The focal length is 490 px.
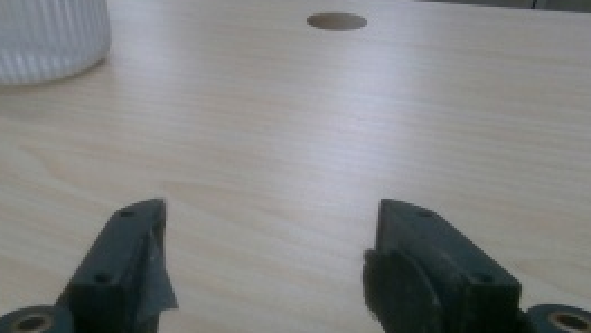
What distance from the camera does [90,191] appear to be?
230mm

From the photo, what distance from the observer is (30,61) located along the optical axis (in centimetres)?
32.4

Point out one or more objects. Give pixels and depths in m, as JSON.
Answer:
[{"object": "basket", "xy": [3, 7], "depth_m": 0.302}]

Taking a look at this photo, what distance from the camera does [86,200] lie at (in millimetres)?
226

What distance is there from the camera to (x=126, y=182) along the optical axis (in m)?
0.237
